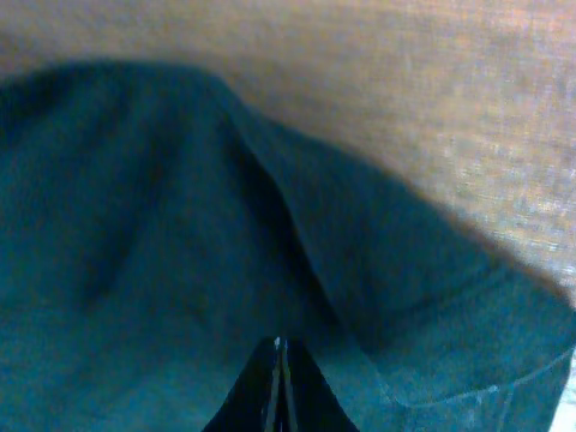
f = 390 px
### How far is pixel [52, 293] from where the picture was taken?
0.113m

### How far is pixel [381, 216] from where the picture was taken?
0.103m

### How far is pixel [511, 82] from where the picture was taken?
0.098m

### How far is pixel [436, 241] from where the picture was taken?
0.102m

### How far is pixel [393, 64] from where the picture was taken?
0.102m

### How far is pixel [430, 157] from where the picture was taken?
0.102m

